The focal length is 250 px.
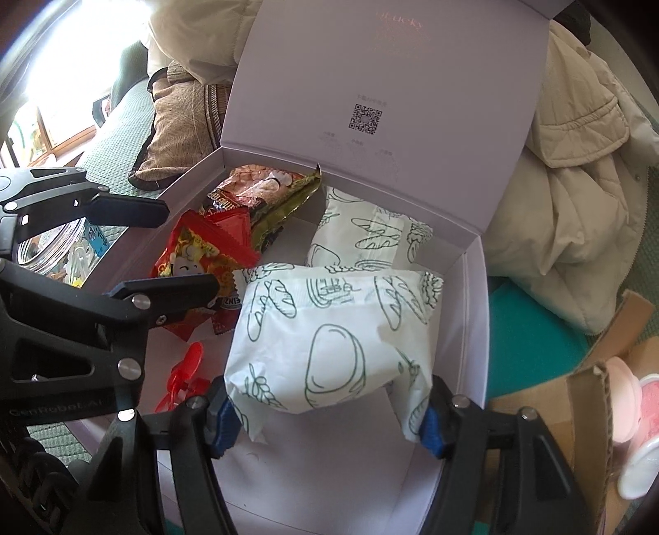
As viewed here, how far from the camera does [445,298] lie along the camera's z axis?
0.186 meters

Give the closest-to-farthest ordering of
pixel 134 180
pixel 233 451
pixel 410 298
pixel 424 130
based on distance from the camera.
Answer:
pixel 410 298 < pixel 233 451 < pixel 424 130 < pixel 134 180

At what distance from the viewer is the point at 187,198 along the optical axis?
0.530ft

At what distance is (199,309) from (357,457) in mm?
126

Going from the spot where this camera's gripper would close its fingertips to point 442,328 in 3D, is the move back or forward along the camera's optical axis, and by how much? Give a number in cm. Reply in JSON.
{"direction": "forward", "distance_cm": 4.3}

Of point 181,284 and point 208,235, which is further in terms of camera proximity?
point 208,235

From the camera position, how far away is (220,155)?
0.176 meters

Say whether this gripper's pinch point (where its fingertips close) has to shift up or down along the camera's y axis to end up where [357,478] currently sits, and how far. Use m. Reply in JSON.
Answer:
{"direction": "down", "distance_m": 0.078}

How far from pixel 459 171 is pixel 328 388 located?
16.0 cm

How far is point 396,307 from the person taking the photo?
85 millimetres

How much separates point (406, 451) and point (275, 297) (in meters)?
0.127

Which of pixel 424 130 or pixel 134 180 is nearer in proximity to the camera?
pixel 424 130

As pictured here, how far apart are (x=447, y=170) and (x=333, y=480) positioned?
21.0cm

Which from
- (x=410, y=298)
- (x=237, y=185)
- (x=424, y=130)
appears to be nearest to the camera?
(x=410, y=298)

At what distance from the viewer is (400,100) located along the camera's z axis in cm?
13.0

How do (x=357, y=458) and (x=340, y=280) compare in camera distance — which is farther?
(x=357, y=458)

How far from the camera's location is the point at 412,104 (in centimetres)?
12.9

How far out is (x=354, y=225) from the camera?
5.80 inches

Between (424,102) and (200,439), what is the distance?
0.681 feet

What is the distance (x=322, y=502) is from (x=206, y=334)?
0.419ft

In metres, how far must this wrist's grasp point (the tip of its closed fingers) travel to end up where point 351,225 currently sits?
0.075

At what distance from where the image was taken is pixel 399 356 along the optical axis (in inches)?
2.93

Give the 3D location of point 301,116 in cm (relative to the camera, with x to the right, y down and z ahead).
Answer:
(-1.8, -12.0, 15.1)

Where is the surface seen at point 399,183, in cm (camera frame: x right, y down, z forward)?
(5.1, -7.0, 16.2)

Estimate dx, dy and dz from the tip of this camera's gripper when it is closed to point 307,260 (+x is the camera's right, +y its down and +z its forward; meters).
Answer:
(-0.014, -0.052, 0.032)

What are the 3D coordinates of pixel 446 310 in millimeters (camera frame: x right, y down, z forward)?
(91, 20, 178)

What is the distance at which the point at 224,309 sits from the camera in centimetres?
14.0
